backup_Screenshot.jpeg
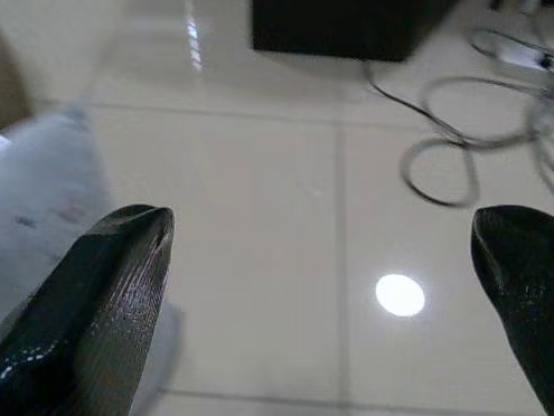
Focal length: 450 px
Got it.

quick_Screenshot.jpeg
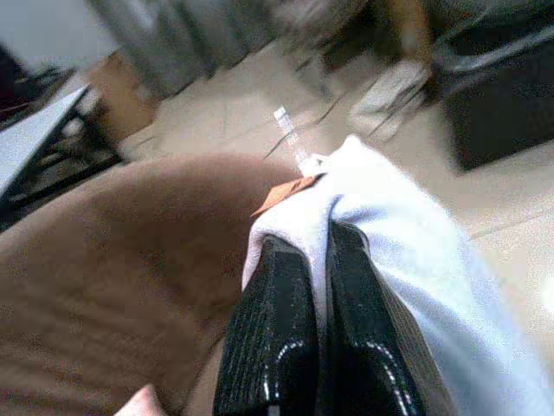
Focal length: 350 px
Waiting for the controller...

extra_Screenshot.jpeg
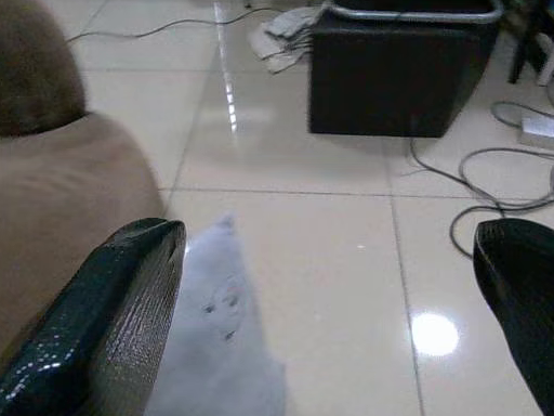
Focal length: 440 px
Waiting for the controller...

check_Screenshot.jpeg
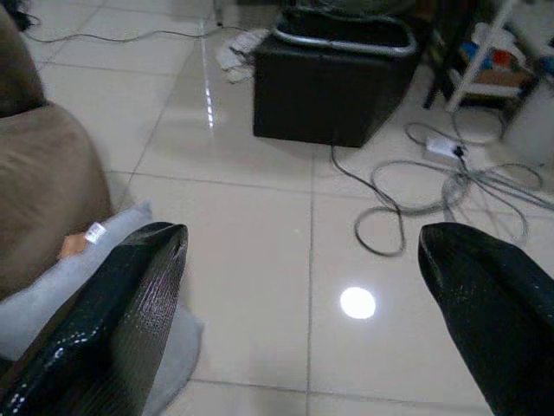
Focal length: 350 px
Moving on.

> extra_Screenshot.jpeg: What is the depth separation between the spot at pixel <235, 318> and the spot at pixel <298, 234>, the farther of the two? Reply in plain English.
42.9 cm.
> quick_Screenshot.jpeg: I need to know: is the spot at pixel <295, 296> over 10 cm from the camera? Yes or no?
no
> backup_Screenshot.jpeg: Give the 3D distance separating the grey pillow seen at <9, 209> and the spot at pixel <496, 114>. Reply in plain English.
Somewhere around 89.8 cm.
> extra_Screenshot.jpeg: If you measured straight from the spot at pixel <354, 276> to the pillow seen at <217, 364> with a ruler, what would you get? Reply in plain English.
Somewhere around 45.6 cm.
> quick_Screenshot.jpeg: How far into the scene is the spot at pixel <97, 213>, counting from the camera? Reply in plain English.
I'd estimate 53.0 cm.
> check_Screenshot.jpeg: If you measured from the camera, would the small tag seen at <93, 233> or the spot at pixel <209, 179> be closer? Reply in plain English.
The small tag seen at <93, 233> is nearer the lens.
